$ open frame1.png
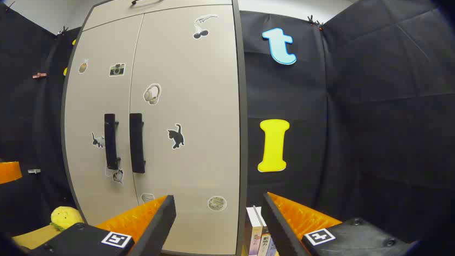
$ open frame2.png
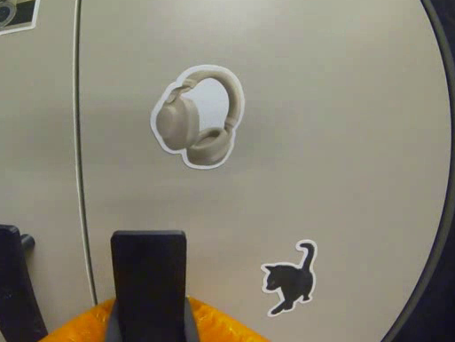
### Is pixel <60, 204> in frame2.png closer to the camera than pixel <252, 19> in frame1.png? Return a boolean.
True

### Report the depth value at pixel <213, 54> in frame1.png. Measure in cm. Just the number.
35.8

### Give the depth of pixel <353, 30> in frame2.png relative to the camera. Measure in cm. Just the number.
14.5

